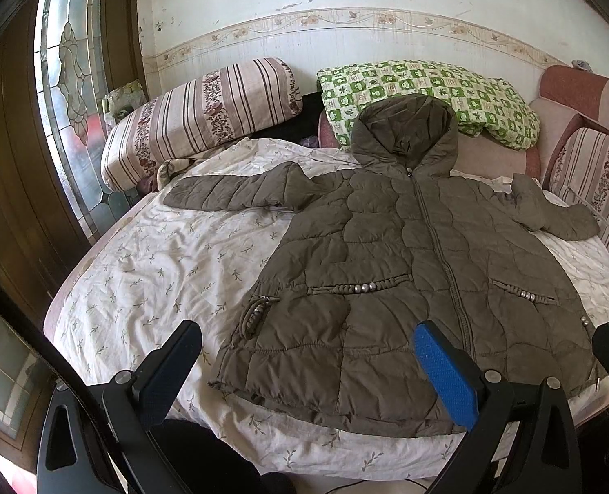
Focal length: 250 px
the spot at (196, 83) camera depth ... 73cm
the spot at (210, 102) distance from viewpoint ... 67cm
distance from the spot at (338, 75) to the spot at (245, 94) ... 30cm
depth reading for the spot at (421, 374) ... 20cm
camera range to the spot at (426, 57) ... 69cm
